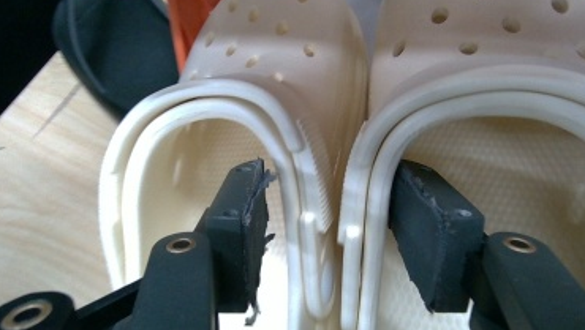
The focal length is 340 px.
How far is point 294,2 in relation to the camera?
0.163m

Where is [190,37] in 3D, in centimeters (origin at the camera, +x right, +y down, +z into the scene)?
(-5.9, -7.5, 20.3)

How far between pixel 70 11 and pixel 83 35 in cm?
3.4

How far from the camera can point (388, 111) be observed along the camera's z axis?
0.083 meters

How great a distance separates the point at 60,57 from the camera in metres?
0.376

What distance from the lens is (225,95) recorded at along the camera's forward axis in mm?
104

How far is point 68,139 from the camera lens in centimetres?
30.5

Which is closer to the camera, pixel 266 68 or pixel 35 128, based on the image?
pixel 266 68

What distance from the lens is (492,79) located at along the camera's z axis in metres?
0.074

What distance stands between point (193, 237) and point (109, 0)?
1.114ft

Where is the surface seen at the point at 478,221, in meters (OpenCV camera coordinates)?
(0.038, 0.012, 0.069)

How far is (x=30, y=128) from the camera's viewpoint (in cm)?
33.0

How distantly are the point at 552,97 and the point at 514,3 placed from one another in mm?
57

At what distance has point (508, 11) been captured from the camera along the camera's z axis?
11.1cm

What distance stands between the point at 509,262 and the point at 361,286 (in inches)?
1.75

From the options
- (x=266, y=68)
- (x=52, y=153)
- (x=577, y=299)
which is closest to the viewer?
(x=577, y=299)

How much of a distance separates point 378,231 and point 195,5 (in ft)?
0.579

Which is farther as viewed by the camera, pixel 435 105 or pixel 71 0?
pixel 71 0

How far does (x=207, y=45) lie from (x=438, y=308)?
0.147m

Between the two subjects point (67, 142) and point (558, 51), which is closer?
point (558, 51)

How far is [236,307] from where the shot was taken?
0.253ft

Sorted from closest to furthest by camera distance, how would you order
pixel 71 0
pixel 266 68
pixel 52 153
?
pixel 266 68
pixel 52 153
pixel 71 0

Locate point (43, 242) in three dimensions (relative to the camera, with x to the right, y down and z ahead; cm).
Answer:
(-18.4, 5.7, 25.6)
